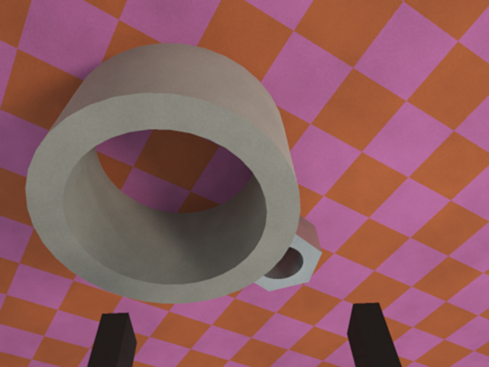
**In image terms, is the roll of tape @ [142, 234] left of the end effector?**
yep

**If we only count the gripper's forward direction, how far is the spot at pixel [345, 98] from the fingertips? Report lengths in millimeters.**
100 mm in the pointing direction.

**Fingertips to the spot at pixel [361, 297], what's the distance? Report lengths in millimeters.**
Something like 172 mm.

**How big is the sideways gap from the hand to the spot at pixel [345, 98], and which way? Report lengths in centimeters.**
Something like 4.9 cm to the right.

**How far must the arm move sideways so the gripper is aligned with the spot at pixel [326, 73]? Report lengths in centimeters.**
Roughly 3.9 cm to the right.

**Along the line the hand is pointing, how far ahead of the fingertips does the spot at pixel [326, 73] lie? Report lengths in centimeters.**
Roughly 10.0 cm ahead of the tips.

